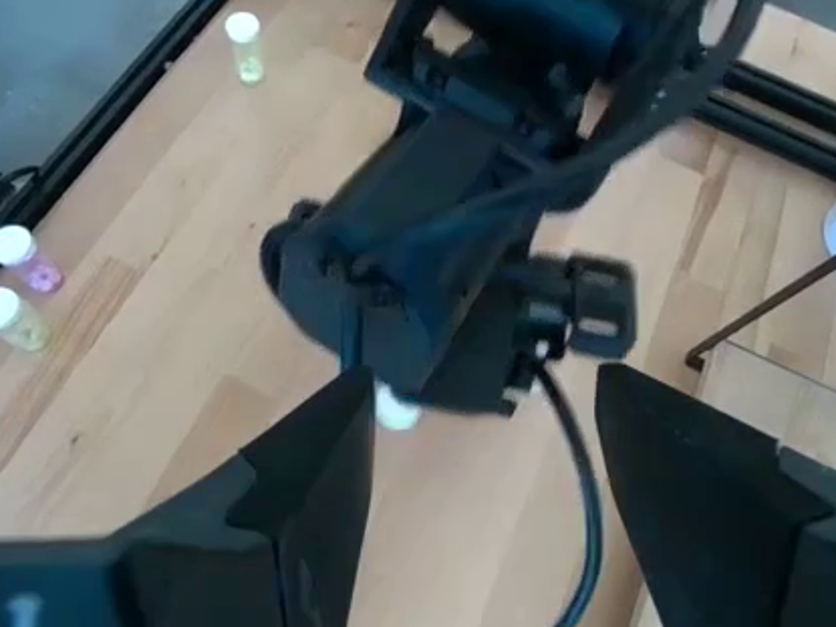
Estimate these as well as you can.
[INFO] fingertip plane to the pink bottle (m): 0.317
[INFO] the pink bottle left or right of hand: left
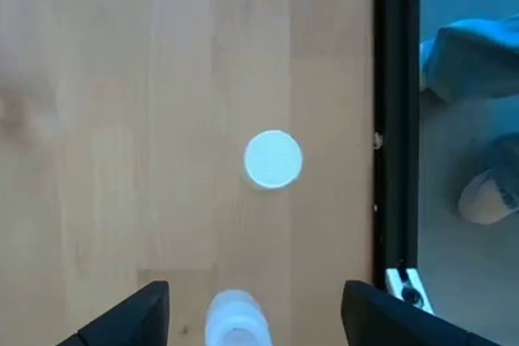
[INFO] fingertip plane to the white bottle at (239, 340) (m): 0.072
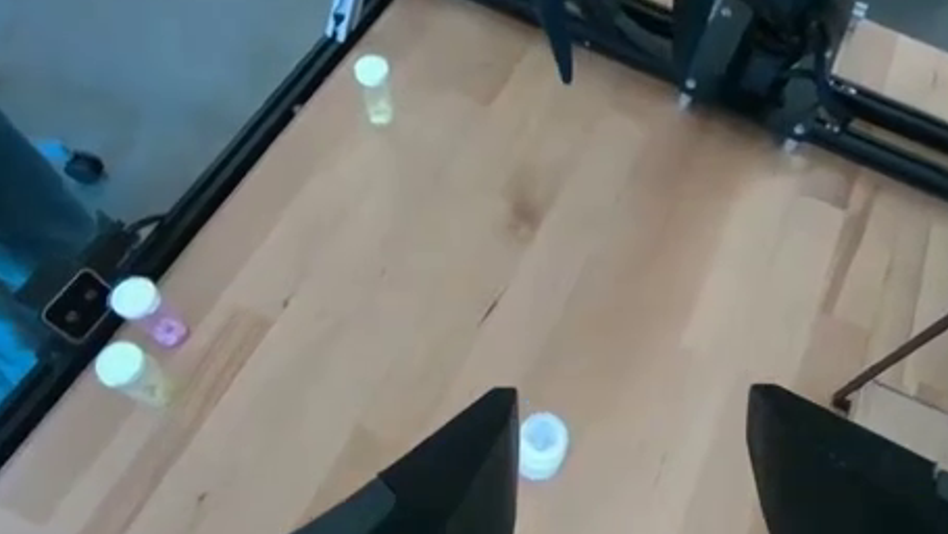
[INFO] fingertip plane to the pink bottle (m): 0.308
